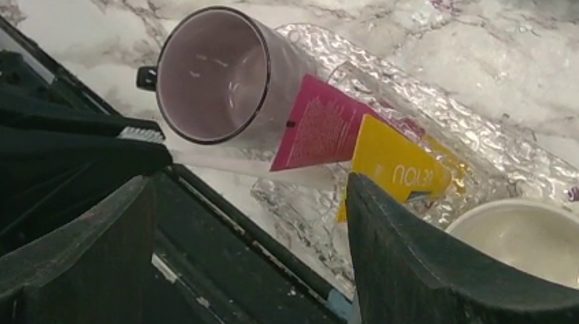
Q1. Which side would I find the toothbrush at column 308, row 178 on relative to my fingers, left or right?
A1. Right.

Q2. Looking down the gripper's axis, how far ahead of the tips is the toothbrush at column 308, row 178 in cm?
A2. 14.1 centimetres.

